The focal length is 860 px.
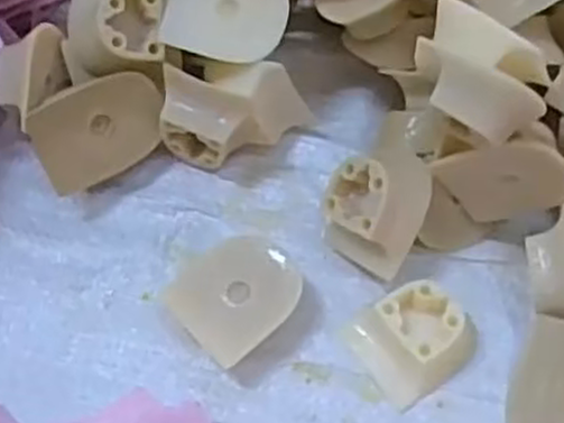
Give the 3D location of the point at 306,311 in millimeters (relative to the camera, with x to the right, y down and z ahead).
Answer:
(10, 41, 354)

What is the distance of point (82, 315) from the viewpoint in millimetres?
350

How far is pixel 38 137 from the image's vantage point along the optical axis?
34.1cm

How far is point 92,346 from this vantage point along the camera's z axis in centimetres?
34.2

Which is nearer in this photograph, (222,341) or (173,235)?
(222,341)

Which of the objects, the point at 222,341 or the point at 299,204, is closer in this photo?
the point at 222,341

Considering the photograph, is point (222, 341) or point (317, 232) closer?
point (222, 341)

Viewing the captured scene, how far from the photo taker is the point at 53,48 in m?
0.360

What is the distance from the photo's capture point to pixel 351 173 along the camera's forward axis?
345mm

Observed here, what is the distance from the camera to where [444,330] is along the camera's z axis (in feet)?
1.094

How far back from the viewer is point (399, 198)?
1.105 feet

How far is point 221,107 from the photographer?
358 millimetres

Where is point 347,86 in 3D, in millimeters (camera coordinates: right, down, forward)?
(31, -60, 412)

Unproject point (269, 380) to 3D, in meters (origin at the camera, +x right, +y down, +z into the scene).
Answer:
(-0.005, 0.067, 0.337)

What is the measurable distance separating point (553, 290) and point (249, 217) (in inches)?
5.06

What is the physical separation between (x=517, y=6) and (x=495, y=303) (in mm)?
119

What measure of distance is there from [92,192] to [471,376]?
0.177 meters

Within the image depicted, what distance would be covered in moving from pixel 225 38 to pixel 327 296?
115 mm

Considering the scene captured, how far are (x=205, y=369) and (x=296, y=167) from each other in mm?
102

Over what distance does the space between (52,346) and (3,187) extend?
7.6 cm

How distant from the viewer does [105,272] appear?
35.7 cm
